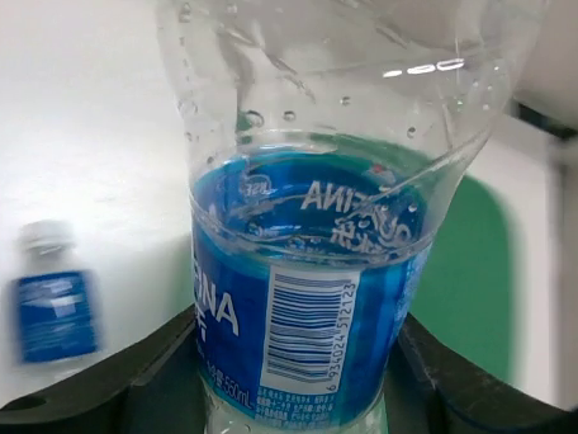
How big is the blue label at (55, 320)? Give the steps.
True size ≈ 6.8 cm
Edges: (49, 275), (61, 358)
Size in pixels = √((61 − 49)² + (358 − 275)²) = 84 px
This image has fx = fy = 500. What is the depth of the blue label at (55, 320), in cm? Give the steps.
Distance from the camera = focal length × true size / size in pixels = 500 × 6.8 / 84 = 40.5 cm
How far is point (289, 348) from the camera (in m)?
0.101
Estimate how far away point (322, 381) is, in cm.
10.7
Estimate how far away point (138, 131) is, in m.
0.509
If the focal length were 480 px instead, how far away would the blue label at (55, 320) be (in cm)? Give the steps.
Distance from the camera = focal length × true size / size in pixels = 480 × 6.8 / 84 = 38.9 cm
